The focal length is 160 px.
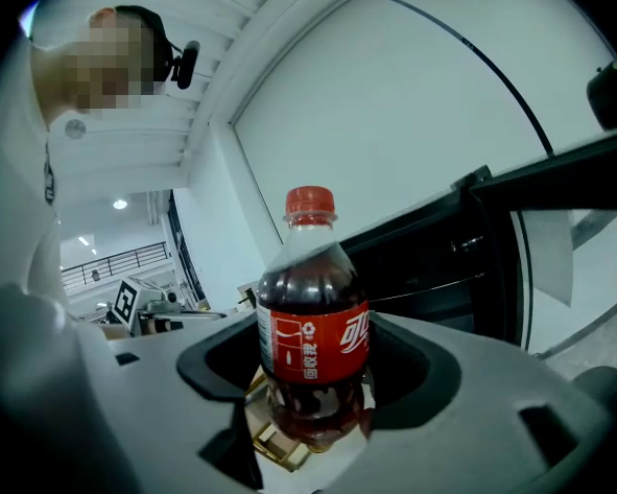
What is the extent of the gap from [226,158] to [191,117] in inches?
35.28

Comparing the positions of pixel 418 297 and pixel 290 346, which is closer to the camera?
pixel 290 346

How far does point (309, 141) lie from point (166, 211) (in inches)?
263.14

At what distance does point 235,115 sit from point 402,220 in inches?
75.21

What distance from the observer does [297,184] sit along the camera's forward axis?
1074mm

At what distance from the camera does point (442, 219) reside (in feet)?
0.689

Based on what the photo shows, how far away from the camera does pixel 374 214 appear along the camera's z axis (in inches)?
32.32

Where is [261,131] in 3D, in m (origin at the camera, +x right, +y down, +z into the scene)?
(-0.413, -0.996, 1.135)

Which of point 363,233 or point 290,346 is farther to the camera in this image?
point 363,233

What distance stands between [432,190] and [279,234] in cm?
112.0

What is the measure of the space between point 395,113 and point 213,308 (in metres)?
3.462

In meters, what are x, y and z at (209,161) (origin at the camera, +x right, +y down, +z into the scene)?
(-1.062, -0.896, 1.381)

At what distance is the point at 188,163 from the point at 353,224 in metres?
2.301

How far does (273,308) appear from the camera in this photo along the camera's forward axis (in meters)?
0.087

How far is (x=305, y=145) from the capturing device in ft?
3.098

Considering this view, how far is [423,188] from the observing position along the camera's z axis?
0.635 metres

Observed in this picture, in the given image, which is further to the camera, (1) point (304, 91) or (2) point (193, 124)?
(2) point (193, 124)

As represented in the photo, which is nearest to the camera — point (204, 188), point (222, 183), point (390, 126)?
point (390, 126)

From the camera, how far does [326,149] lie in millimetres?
872

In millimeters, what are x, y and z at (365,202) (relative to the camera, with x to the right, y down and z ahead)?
(323, -251, 831)

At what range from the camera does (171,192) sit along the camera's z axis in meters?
4.035

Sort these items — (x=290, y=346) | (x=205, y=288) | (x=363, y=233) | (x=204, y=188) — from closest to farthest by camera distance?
(x=290, y=346)
(x=363, y=233)
(x=204, y=188)
(x=205, y=288)

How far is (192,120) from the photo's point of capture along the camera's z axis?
4.241 ft
